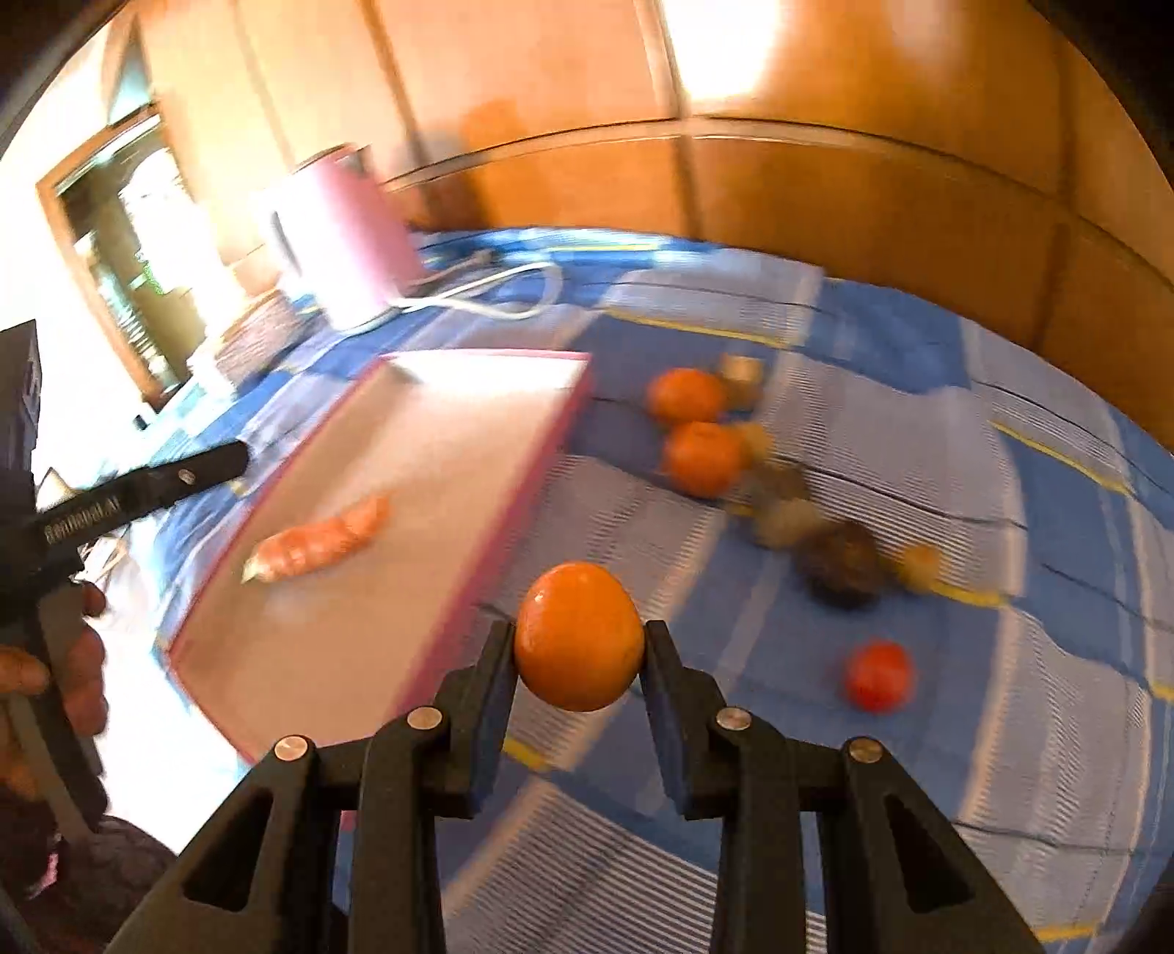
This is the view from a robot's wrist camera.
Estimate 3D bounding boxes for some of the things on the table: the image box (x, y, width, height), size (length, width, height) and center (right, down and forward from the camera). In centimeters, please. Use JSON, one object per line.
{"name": "red tomato", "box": [845, 640, 71, 73], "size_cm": [2.9, 2.7, 1.9], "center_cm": [11.7, 7.9, 14.0]}
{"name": "small yellow fruit", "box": [896, 543, 47, 51], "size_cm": [2.4, 1.8, 2.1], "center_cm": [15.3, 4.1, 16.6]}

